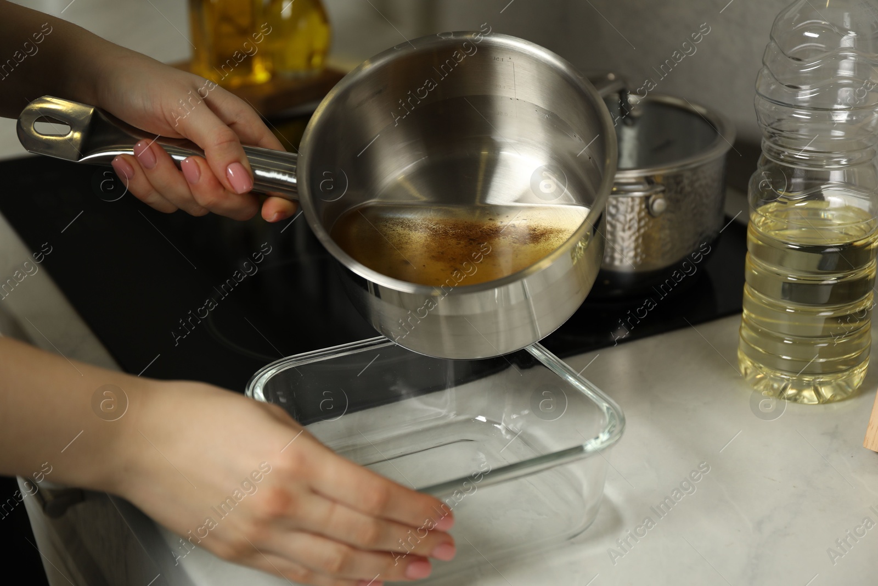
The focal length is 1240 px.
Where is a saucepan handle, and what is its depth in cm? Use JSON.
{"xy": [120, 138], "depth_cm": 67.1}
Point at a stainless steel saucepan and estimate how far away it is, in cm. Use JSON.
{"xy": [431, 164], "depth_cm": 67.8}
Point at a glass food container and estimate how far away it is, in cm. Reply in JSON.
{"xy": [463, 435], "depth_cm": 71.1}
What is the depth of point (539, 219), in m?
0.634
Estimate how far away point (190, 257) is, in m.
0.910
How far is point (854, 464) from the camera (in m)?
0.674
